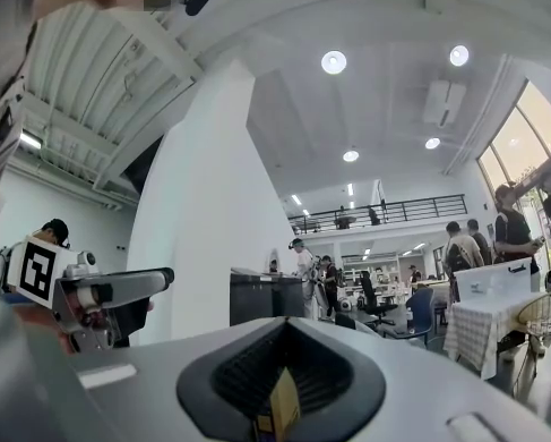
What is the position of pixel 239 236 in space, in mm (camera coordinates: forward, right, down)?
(2278, -488, 202)

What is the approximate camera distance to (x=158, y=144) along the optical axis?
170.8 cm

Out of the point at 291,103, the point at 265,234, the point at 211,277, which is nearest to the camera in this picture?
the point at 211,277

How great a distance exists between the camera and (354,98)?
401.9 cm

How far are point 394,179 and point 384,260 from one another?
10.540 ft

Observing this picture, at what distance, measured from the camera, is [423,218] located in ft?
15.42

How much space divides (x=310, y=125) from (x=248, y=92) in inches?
198.52

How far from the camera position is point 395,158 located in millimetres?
5447

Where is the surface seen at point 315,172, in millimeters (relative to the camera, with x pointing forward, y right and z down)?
(6987, 1643, -2040)

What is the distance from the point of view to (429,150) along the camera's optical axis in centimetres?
460.1

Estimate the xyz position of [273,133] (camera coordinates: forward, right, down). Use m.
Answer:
(5.682, -0.105, -3.059)

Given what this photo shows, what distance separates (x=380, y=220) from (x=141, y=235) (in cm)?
679.3

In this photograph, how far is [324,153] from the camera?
20.068 ft

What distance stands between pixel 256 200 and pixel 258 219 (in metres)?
0.33

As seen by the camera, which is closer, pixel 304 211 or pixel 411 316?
pixel 411 316

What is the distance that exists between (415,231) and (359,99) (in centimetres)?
453.9

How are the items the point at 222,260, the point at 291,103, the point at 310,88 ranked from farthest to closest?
1. the point at 291,103
2. the point at 310,88
3. the point at 222,260

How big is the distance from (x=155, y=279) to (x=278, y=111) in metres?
5.92

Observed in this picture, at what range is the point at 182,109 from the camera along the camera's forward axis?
130.3 cm

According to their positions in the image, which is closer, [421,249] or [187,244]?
[187,244]

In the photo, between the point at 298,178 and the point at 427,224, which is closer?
the point at 427,224

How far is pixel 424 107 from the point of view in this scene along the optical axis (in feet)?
11.19

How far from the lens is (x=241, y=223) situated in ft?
7.86
